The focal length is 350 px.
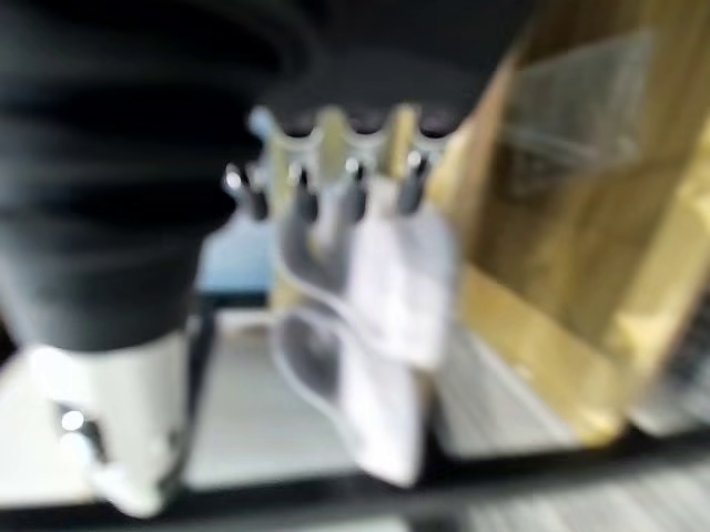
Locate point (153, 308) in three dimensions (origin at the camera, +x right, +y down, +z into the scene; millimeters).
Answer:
(-59, 8, 112)

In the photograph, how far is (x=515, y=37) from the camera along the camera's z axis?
2.75 inches

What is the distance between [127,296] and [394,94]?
9.1 centimetres

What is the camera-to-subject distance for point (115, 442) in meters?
0.148

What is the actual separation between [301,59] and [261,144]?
0.058 feet

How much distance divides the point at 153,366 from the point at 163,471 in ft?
0.270

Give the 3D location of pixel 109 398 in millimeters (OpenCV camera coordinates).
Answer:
(-84, 43, 130)

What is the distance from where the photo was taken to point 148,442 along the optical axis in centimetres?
15.6

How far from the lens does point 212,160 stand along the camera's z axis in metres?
0.068

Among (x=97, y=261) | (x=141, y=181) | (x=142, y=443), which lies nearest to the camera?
(x=141, y=181)

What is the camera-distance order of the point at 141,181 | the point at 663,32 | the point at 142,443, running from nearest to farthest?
the point at 141,181
the point at 142,443
the point at 663,32

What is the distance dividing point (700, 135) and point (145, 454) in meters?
0.371

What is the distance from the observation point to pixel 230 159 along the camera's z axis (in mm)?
69

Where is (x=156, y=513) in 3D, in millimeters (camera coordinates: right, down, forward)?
(-116, 148, 225)

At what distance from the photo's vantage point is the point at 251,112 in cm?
6.9

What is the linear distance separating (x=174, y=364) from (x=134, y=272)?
0.055m

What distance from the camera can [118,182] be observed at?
6.4cm

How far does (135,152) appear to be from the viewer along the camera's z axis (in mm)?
58

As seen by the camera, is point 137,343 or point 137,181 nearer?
point 137,181

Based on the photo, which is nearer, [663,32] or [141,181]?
[141,181]

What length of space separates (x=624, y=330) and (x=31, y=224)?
366 millimetres

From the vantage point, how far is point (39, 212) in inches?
3.11

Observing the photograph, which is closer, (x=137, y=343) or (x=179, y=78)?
(x=179, y=78)
